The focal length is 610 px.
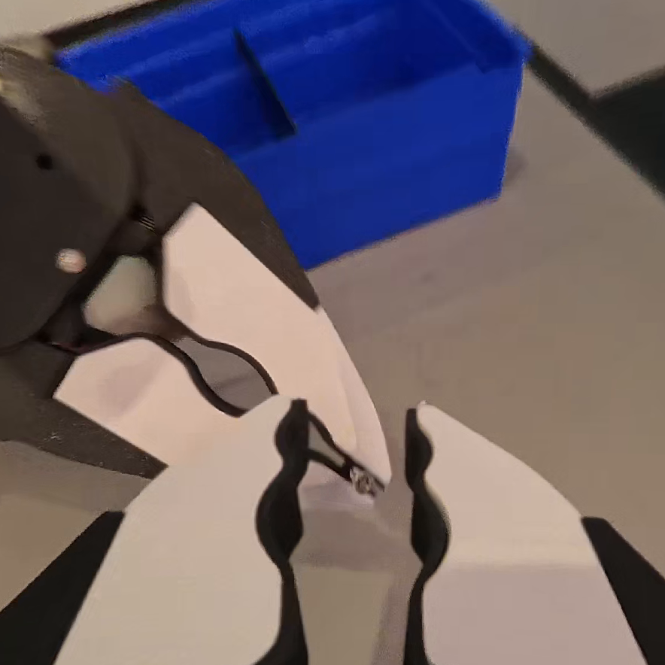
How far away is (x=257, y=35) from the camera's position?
1.788 feet

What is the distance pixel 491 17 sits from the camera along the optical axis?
42.4 cm

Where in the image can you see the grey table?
[613,361]

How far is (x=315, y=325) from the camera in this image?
6.70 inches

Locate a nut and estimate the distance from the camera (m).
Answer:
(364, 482), 0.177 m

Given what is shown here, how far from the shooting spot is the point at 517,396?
0.352 m

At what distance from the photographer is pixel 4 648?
2.62 inches

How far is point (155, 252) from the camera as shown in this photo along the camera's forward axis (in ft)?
0.566
